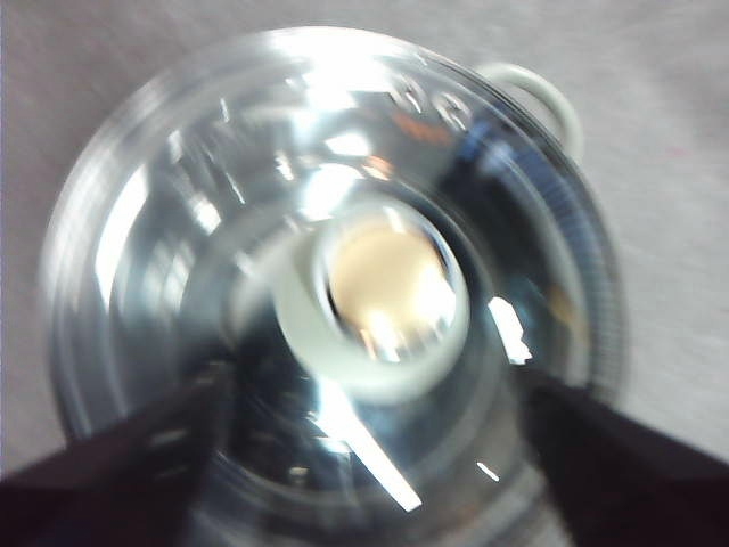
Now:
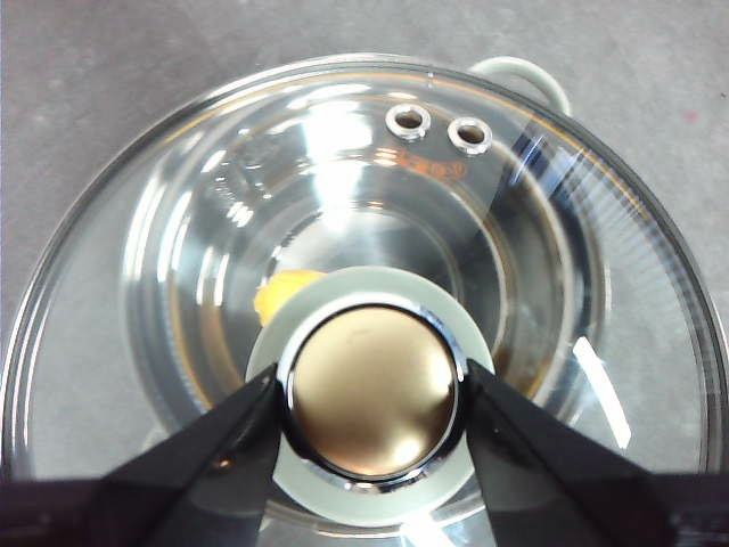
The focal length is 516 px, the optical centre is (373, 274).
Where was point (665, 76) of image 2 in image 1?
[655, 111]
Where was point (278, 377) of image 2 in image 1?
moved
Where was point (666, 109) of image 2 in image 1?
[655, 145]
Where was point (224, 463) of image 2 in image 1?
on the gripper
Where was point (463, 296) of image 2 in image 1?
hidden
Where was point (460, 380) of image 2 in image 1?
moved
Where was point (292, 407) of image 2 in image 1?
moved
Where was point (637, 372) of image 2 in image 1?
hidden
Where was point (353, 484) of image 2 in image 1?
moved
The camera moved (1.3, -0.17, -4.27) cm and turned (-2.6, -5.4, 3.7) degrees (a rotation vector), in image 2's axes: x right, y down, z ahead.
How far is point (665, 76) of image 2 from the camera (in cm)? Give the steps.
Match in image 1: (655, 111)
Lens distortion: small
Corrected for the turn = (655, 111) rotated by (2.6, 5.4, -3.7) degrees = (714, 53)
Parallax in x = 714 - 665 = 49 px
Pixels from centre = 714 - 373 = 341 px
Depth = (focal length × move right - pixels from centre × move ahead) / parallax = (516 × 1.3 - 341 × (-4.27)) / 49 = (670.8 - (-1456.07)) / 49 = 2126.87 / 49 = 43.4 cm
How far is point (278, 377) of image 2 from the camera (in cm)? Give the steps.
Match in image 1: it moved, so can't triangulate
Depth ≈ 11.9 cm
